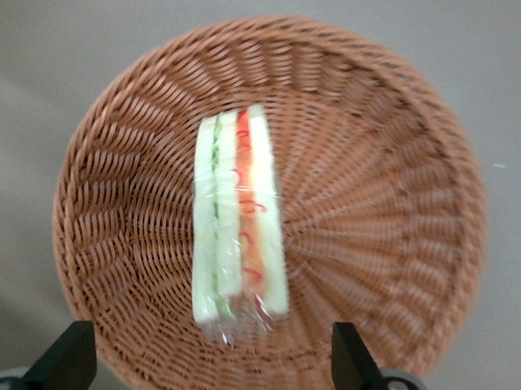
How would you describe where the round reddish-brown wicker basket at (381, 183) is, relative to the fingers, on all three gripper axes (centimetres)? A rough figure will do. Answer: right: 11; up: 4; forward: 15
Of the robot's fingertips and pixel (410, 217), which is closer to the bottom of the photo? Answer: the robot's fingertips
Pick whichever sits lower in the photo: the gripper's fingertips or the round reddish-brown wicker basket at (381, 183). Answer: the gripper's fingertips
